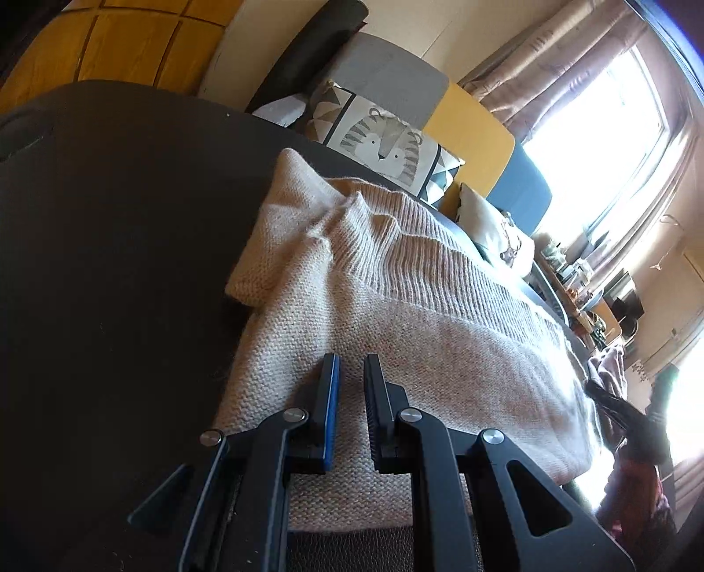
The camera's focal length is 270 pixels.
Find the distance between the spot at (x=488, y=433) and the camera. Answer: ~2.6 in
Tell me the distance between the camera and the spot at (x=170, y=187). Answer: ~5.9 in
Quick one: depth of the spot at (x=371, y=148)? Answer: ~26.8 in
